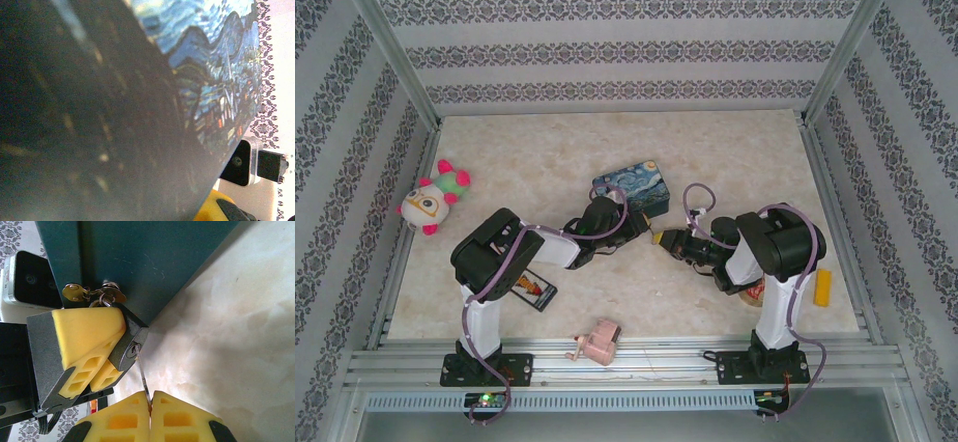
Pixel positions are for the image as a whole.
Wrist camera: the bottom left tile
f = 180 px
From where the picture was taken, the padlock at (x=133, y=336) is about 10.2 cm away.
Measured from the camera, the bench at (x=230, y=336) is 8.6 cm away.
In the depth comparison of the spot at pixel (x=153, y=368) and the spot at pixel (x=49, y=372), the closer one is the spot at pixel (x=49, y=372).
